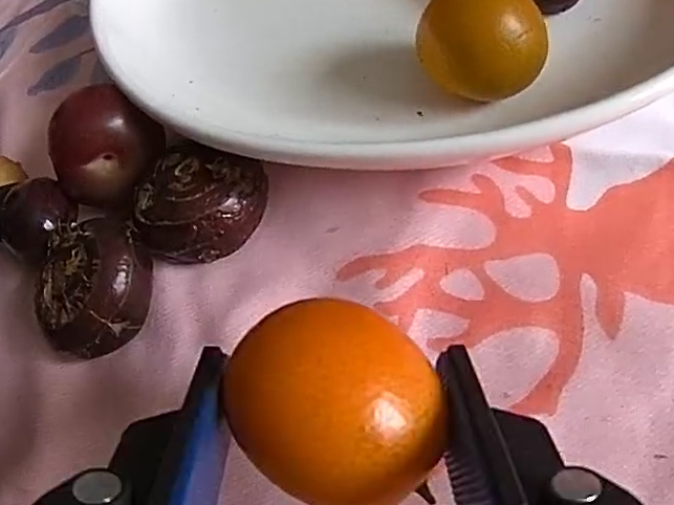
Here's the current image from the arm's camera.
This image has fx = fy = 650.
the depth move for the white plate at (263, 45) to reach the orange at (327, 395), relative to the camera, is closer
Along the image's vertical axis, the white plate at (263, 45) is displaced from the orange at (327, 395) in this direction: up.
